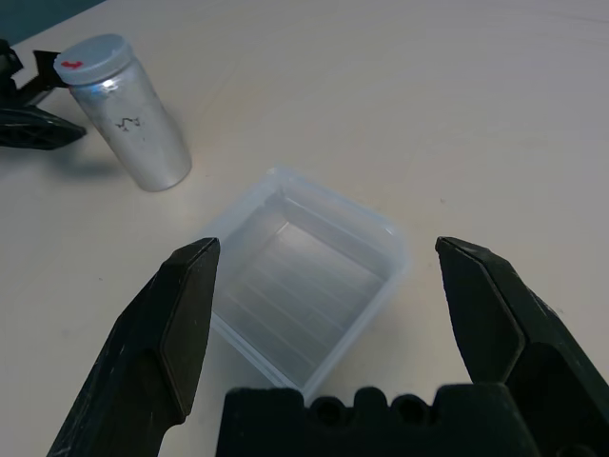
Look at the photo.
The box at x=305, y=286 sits 0.235 metres from the camera.
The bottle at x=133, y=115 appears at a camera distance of 0.268 metres.
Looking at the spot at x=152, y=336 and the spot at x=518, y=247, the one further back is the spot at x=518, y=247.
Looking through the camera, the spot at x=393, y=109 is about 0.334 metres away.
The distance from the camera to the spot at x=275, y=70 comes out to 0.417 metres.
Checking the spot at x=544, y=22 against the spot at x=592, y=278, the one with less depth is the spot at x=592, y=278.
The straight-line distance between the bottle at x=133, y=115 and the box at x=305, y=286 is 0.173 metres.
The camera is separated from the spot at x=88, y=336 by 0.239 metres.
